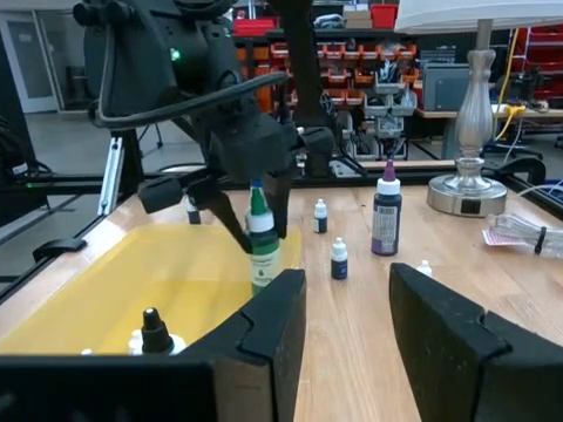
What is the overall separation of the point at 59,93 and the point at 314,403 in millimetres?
5773

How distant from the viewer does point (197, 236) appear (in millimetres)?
427

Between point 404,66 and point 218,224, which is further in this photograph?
point 404,66

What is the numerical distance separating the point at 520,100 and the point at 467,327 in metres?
2.84

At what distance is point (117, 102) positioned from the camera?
26.3cm

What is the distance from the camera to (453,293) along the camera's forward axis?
0.265ft

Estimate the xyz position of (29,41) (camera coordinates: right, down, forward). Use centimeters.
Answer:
(-301.2, -203.9, 478.1)

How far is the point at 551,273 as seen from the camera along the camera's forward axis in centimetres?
41.3

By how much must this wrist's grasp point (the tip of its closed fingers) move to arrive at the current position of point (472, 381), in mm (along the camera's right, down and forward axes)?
(12, 9, -48)

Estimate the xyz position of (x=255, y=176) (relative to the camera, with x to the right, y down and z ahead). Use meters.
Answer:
(-0.020, -0.027, 0.295)

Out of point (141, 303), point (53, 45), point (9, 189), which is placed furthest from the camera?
point (53, 45)

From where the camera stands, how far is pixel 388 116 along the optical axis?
2141 mm

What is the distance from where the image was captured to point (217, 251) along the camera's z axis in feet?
1.41

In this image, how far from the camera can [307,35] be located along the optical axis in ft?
1.84

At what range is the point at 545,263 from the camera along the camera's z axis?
43.5cm

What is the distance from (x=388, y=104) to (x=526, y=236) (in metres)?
1.80

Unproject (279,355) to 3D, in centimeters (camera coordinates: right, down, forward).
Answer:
(0.0, 2.4, 6.3)

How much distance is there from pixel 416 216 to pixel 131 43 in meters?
0.48

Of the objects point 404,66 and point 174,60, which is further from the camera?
point 404,66

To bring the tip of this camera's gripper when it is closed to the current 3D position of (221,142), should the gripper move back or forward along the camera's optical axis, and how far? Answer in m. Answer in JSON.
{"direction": "forward", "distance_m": 0.181}

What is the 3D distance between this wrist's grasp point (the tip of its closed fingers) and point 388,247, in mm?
378

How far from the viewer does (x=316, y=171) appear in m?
0.73

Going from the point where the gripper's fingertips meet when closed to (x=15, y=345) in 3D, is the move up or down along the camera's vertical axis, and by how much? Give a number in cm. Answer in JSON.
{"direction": "down", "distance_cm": 7.2}

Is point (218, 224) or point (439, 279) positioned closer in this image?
point (439, 279)

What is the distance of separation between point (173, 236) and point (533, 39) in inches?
145.90

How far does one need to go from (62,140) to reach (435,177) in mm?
4396

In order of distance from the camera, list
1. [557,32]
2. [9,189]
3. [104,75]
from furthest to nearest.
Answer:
[557,32]
[9,189]
[104,75]
